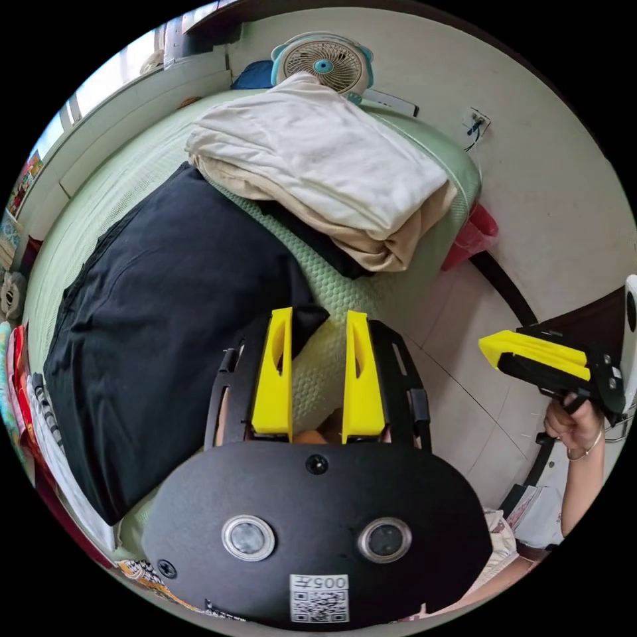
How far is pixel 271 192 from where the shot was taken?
0.472 feet

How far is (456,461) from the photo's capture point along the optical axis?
2.042 feet

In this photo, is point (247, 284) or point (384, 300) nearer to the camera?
point (247, 284)

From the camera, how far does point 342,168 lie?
13.5 cm

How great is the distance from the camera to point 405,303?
0.825ft

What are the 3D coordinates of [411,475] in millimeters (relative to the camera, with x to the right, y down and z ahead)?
(28, 47, 42)

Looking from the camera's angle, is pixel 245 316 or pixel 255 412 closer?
pixel 255 412

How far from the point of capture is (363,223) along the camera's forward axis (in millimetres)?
135

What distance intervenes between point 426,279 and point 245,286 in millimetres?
270

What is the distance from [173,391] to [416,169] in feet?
1.224

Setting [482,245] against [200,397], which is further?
[482,245]

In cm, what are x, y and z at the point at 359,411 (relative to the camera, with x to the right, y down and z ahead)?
(1.5, 3.5, 6.8)

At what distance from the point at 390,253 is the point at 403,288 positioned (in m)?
0.099

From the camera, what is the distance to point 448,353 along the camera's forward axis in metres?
0.730

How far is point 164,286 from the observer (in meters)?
0.181

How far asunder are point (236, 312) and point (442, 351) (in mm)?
848

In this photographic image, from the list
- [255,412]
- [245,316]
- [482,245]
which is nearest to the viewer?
[255,412]

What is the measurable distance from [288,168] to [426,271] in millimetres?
247

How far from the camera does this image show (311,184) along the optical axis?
0.446ft

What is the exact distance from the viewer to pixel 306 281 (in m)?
0.192

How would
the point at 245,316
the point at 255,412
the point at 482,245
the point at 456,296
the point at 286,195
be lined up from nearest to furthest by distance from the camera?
the point at 255,412
the point at 286,195
the point at 245,316
the point at 482,245
the point at 456,296

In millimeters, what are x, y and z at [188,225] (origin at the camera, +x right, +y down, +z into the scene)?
(-183, -133, 195)

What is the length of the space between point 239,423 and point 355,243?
151 millimetres
